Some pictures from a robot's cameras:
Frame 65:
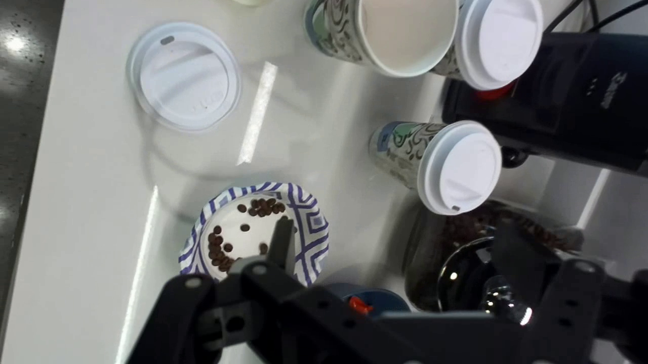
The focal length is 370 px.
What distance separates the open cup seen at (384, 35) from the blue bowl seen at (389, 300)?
around 12.1 inches
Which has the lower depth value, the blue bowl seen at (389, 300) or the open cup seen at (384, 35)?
the open cup
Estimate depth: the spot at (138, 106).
around 12.5 inches
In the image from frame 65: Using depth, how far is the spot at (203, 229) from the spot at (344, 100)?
around 7.8 inches
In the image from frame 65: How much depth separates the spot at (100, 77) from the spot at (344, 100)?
around 4.1 inches
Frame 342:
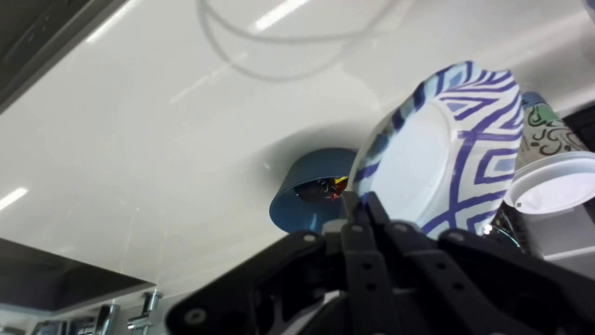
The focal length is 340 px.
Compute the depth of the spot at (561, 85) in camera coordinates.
around 15.2 inches
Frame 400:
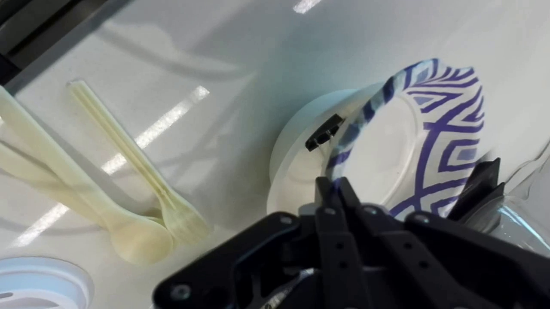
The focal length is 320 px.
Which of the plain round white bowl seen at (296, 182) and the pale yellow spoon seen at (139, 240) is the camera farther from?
the plain round white bowl
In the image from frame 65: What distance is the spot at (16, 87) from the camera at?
around 37.7 inches
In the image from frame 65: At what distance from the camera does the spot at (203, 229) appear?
around 14.3 inches
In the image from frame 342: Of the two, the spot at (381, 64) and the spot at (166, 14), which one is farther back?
the spot at (381, 64)
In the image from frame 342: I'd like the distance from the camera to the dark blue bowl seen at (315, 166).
around 17.3 inches
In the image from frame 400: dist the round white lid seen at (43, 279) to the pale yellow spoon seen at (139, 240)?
around 2.4 inches
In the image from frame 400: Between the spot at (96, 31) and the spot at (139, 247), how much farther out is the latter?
around 2.6 inches
